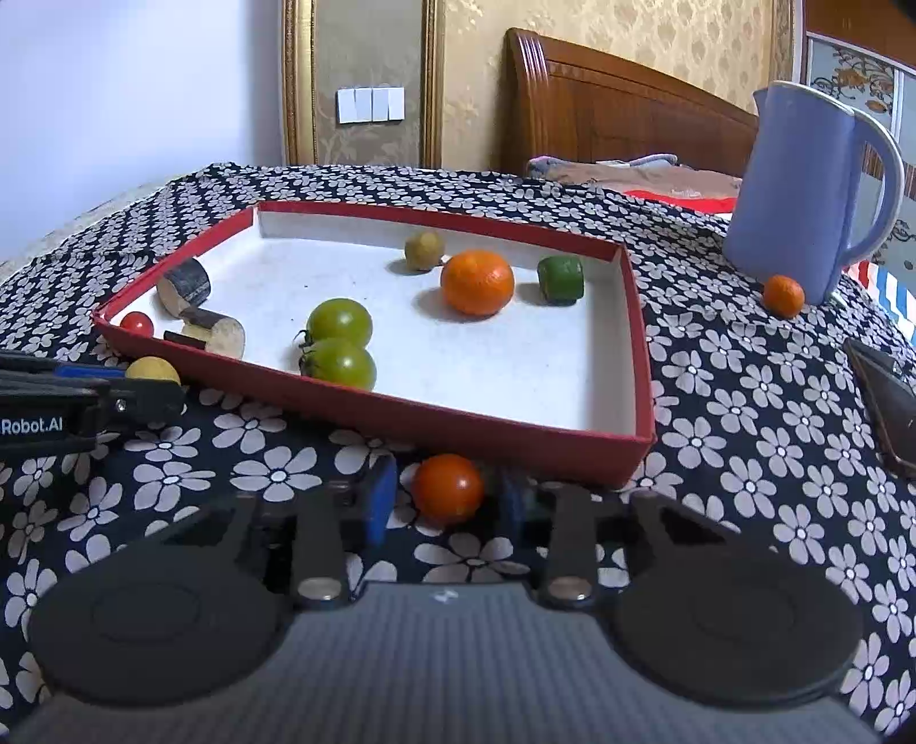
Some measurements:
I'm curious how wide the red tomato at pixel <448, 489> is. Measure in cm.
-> 2.7 cm
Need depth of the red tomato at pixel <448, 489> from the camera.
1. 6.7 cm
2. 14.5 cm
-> 2
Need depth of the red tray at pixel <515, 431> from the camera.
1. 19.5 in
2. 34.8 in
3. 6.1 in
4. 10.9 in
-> 3
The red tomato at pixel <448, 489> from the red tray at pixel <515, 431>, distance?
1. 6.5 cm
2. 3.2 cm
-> 2
